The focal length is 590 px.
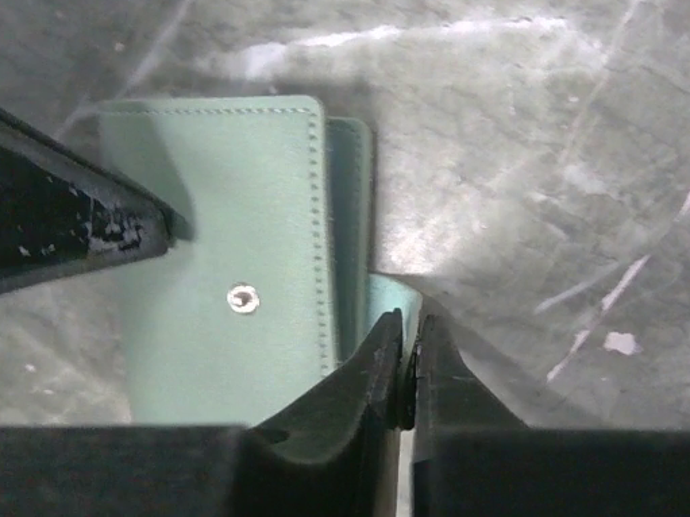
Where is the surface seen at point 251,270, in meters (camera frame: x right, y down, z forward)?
(-0.024, 0.003, 0.160)

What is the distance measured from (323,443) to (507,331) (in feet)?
0.300

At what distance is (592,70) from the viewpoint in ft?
0.419

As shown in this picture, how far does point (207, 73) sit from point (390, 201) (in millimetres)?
64

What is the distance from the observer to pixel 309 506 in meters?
0.048

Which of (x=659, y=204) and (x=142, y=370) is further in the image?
(x=142, y=370)

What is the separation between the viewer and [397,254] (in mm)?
160

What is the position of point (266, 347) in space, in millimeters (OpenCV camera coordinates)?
(-21, 24, 165)

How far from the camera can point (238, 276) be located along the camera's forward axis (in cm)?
16.3

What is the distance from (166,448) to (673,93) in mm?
129

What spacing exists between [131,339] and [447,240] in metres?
0.100

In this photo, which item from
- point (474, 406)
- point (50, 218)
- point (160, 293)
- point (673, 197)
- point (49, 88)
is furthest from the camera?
point (49, 88)

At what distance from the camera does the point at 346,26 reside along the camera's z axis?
0.151 meters

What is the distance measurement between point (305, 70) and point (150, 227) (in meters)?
0.057

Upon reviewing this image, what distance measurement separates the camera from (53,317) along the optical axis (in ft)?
0.735

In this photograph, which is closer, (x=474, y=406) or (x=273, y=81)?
(x=474, y=406)

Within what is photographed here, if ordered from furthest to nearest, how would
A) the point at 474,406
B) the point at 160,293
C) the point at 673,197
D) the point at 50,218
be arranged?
the point at 160,293 > the point at 50,218 > the point at 673,197 > the point at 474,406

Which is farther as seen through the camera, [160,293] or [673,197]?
[160,293]

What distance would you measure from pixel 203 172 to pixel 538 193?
86mm

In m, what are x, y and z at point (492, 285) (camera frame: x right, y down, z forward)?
(0.039, 0.007, 0.151)

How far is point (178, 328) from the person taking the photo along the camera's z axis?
0.578 ft

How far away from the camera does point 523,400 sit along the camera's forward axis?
6.10 inches

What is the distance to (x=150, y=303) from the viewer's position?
0.585ft
